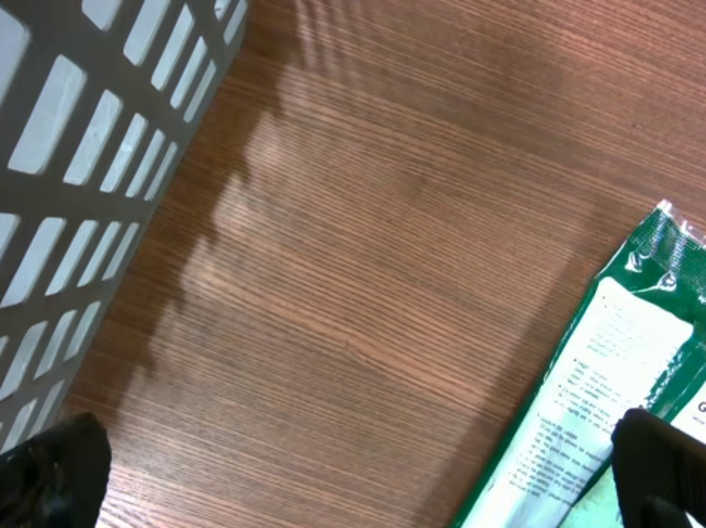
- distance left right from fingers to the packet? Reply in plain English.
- Best guess: 16.8 cm right.
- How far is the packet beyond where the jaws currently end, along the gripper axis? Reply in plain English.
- Around 13.2 cm forward.
